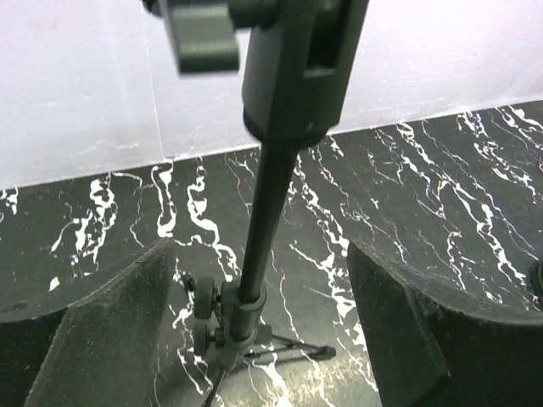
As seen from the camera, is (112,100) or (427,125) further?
(427,125)

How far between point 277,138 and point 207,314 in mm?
114

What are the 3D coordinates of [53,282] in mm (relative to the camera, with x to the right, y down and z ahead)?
(-207, 75, 321)

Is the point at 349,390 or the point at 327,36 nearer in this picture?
the point at 327,36

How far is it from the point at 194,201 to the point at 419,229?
0.280 metres

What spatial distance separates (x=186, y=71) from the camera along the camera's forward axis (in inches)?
2.51

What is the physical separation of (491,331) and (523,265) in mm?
451

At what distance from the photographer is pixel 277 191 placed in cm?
10.6

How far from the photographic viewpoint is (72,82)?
1.034 ft

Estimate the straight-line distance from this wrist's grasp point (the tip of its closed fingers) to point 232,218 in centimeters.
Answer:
24.5

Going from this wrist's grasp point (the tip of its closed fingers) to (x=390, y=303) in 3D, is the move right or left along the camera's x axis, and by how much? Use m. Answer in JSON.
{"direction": "right", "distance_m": 0.037}

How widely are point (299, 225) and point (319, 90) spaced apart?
0.321 meters

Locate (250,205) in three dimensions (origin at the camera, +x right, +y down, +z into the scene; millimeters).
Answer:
(-18, -1, 404)

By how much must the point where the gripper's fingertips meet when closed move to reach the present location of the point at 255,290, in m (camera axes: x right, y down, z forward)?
(-0.003, 0.022, 0.009)

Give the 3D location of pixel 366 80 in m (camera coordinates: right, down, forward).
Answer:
(0.137, -0.170, 0.445)

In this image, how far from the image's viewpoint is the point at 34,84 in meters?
0.304

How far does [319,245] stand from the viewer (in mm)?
384

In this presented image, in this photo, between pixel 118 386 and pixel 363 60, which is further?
pixel 363 60

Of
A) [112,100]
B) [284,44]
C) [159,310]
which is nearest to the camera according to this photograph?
[284,44]

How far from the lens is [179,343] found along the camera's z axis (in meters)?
0.304

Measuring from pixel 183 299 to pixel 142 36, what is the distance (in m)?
0.253

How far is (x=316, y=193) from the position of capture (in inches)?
16.86

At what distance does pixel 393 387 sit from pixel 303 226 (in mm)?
306

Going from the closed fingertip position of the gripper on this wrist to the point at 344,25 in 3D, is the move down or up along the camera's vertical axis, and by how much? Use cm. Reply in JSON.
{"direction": "up", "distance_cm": 5.8}

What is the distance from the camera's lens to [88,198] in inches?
15.03

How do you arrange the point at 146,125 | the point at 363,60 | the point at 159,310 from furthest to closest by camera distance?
the point at 363,60 → the point at 146,125 → the point at 159,310

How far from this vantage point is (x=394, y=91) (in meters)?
0.482
